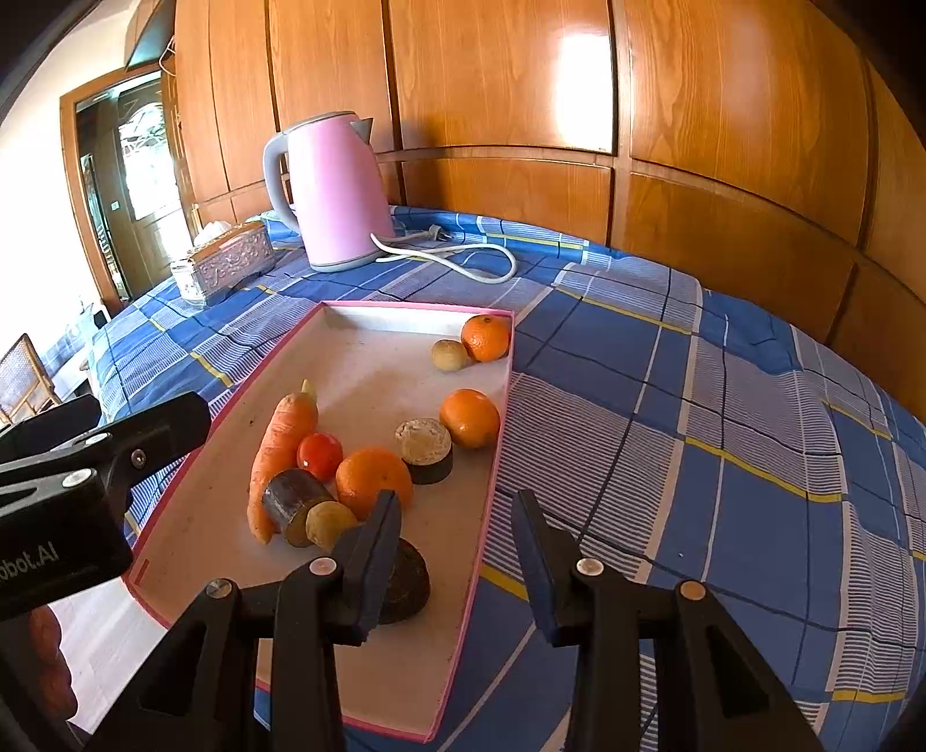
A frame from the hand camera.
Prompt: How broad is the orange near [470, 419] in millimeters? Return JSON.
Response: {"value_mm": 30}

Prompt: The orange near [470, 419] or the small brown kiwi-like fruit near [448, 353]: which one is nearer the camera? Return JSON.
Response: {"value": "orange"}

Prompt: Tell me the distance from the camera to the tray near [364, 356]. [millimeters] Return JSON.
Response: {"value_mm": 298}

